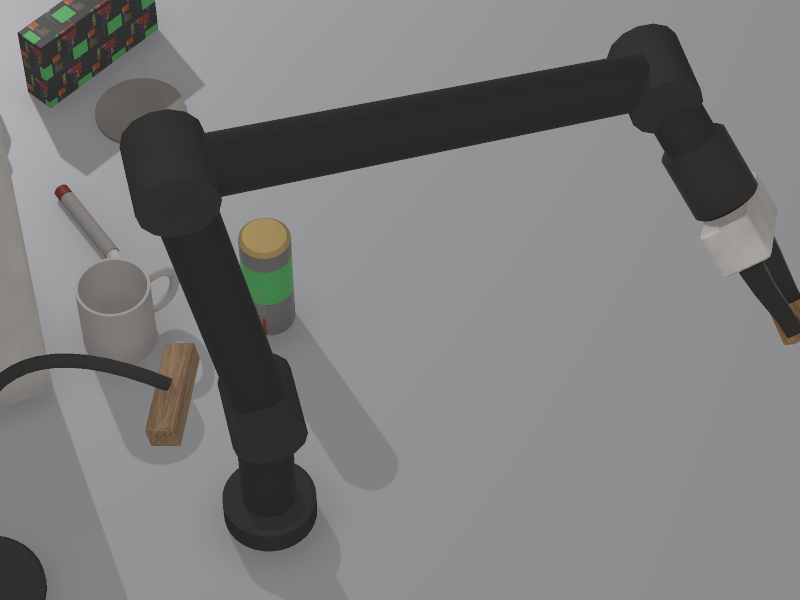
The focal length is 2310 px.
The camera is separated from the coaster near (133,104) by 2.59 metres.
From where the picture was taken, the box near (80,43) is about 2.57 metres away.
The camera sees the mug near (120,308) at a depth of 2.41 metres.
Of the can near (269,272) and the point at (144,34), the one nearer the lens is the can near (269,272).
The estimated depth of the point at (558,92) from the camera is 2.05 metres.
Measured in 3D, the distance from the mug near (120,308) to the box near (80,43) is 0.34 metres.
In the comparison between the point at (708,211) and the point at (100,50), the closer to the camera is the point at (708,211).
